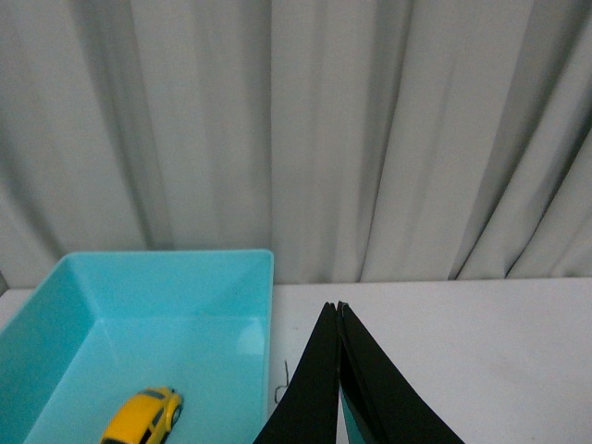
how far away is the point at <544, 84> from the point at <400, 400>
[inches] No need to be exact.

17

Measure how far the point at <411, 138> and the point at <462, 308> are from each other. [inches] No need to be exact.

10

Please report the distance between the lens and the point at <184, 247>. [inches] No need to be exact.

18

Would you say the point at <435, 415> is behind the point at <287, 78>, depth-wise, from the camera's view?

no

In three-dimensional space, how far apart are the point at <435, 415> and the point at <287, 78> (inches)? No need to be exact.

13

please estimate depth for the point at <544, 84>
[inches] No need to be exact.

15

